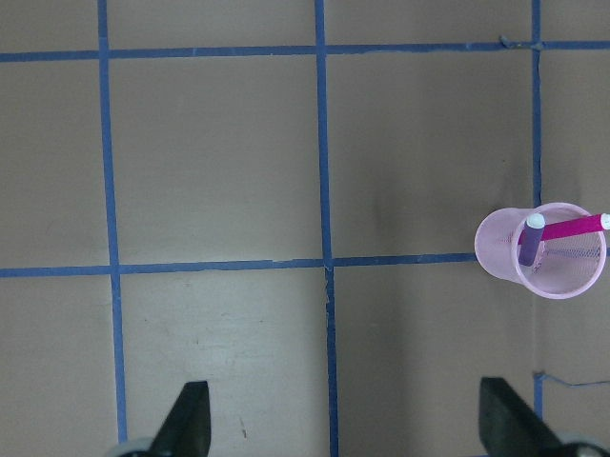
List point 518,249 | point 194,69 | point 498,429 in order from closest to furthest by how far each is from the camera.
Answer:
point 498,429 → point 518,249 → point 194,69

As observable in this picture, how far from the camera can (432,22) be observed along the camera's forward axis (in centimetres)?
49.8

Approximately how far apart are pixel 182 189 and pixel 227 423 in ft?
0.893

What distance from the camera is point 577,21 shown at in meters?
0.502

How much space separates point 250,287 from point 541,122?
15.07 inches

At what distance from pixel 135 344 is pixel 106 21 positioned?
0.363m

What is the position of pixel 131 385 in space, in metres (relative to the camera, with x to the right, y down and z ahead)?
(-0.201, 0.177, 0.504)

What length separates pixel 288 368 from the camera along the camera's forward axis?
1.667 feet

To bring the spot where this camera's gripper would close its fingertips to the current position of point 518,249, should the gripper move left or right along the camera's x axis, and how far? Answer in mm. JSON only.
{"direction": "right", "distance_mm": 190}

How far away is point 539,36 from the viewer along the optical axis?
501mm

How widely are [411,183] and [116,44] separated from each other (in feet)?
1.193

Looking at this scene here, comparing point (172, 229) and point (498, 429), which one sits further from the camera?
point (172, 229)

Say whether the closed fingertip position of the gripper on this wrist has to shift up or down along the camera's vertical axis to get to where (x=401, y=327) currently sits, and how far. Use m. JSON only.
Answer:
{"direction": "down", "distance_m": 0.054}

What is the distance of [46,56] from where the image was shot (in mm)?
488

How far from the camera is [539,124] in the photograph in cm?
50.5

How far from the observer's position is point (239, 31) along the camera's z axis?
19.40 inches

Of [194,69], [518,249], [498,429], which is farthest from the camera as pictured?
[194,69]

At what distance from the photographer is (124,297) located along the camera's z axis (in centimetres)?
50.0

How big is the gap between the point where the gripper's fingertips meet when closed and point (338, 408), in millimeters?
382

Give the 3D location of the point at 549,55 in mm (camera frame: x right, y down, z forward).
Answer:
(276, -199, 502)

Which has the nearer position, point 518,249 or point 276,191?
point 518,249

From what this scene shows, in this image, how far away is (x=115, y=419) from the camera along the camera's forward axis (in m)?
0.505

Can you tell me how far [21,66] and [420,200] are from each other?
47.1 cm

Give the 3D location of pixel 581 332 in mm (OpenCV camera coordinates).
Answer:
(320, 120, 515)

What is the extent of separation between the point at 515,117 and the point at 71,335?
1.845 ft

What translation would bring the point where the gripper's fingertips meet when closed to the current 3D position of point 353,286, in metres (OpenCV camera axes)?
(0.040, 0.007, 0.346)

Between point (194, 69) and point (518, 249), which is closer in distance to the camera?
point (518, 249)
